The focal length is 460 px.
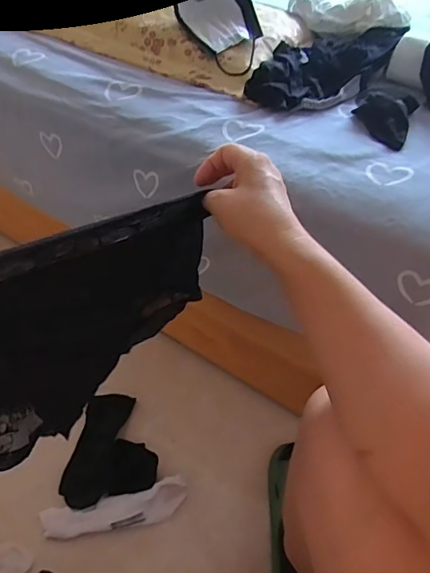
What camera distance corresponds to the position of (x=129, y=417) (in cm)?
81.4

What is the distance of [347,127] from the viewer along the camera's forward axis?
0.588 m

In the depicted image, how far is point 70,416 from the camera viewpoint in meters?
0.458

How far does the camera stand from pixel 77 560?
68.5 centimetres

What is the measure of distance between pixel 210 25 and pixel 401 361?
0.605 metres

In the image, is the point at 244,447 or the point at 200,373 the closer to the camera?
the point at 244,447

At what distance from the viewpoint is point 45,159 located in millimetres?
740

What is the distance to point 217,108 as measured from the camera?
2.024ft

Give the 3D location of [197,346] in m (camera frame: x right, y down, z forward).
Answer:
(-0.035, 0.119, 0.898)

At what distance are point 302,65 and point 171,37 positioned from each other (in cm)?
20.1

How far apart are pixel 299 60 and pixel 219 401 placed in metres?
0.582

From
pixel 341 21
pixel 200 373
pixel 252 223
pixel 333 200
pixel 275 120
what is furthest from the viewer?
pixel 200 373

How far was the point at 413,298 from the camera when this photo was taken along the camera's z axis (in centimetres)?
50.3

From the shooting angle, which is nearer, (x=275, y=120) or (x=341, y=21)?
(x=275, y=120)

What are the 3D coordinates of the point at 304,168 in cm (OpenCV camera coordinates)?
(10.5, -13.7, 53.3)

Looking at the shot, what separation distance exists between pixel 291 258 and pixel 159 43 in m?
0.510

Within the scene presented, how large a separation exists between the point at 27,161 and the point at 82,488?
0.546 meters

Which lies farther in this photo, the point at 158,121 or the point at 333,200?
the point at 158,121

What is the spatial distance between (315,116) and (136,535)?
26.18 inches

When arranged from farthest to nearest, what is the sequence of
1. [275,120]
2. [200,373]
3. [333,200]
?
[200,373] → [275,120] → [333,200]

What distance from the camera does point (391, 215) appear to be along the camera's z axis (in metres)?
0.492

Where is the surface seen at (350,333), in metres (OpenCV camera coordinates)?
(0.097, 0.034, 0.327)

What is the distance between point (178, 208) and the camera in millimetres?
421
